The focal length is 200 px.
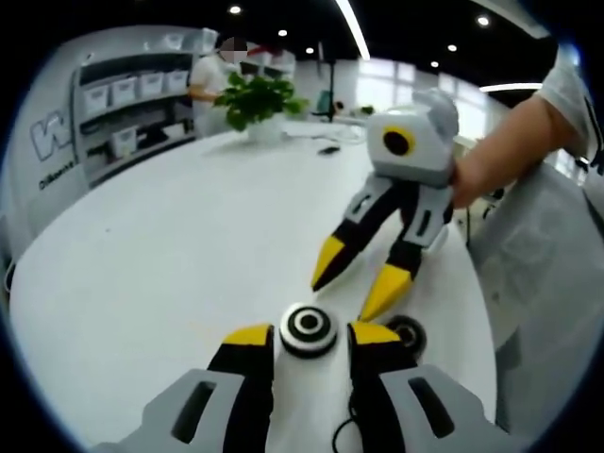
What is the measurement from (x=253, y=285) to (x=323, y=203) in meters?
0.186

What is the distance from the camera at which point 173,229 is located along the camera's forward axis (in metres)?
0.249

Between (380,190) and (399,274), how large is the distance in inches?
3.45

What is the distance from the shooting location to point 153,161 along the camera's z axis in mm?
649

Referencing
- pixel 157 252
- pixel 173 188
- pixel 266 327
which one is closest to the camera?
pixel 266 327

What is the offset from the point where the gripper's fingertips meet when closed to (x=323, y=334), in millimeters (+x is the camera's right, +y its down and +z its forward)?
(7, 11, 9)

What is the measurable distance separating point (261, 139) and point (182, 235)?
58.7 centimetres

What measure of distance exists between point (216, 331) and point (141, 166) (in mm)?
876

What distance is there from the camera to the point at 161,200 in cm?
33.0

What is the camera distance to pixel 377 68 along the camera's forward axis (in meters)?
3.189

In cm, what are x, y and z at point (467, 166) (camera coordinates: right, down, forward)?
(17.9, -7.3, 16.3)

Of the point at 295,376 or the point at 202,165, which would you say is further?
the point at 202,165

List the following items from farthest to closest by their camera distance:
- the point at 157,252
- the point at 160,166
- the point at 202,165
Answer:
the point at 160,166 → the point at 202,165 → the point at 157,252

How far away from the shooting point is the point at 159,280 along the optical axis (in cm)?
17.1

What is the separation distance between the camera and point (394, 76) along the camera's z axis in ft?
10.448

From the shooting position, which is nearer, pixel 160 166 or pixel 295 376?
pixel 295 376

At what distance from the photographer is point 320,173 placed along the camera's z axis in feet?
1.453

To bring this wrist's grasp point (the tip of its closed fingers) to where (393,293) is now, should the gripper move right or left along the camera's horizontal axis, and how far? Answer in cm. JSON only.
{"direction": "right", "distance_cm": 5.4}

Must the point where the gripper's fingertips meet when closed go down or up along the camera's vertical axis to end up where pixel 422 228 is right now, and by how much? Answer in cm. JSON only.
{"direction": "up", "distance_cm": 6.1}

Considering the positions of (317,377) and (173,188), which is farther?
(173,188)

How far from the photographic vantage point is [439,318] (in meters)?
0.147

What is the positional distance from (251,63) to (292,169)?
10.538 feet

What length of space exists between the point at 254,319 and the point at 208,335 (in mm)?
42

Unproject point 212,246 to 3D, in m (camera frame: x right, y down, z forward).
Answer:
(-0.114, 0.017, 0.223)

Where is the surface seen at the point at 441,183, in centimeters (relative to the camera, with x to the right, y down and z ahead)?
(11.4, -4.1, 14.0)

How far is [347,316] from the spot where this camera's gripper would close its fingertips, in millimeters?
52

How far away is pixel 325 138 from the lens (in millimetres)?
844
